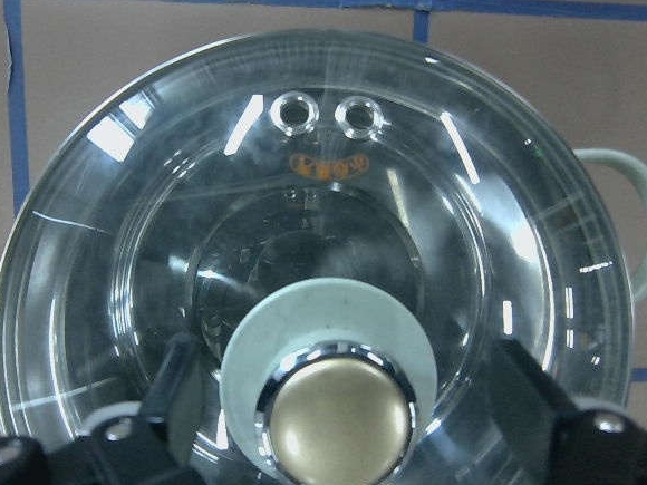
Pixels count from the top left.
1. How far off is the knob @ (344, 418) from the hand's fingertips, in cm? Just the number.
2.5
